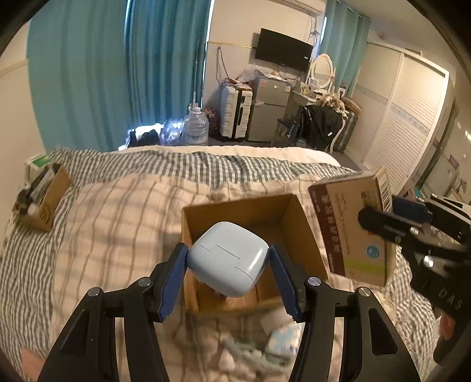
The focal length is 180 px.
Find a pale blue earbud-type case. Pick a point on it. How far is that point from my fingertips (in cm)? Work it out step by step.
Where the fingertips would meet: pixel (228, 248), depth: about 13.1 cm
Pale blue earbud-type case: pixel (228, 259), depth: about 10.4 cm
Forward = object depth - fingertip depth = 10.4 - 13.1 = -2.7 cm
Right of the fingertips: about 0.0 cm
Down from the fingertips: about 0.0 cm
Total distance = sqrt(forward^2 + right^2 + down^2) = sqrt((-2.7)^2 + 0.0^2 + 0.0^2) = 2.7 cm
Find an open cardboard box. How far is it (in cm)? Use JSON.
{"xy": [306, 235], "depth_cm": 30.2}
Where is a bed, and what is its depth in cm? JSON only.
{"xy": [112, 212], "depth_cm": 32.6}
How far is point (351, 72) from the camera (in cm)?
171.6
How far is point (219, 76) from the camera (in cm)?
180.5
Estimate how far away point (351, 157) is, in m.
2.266
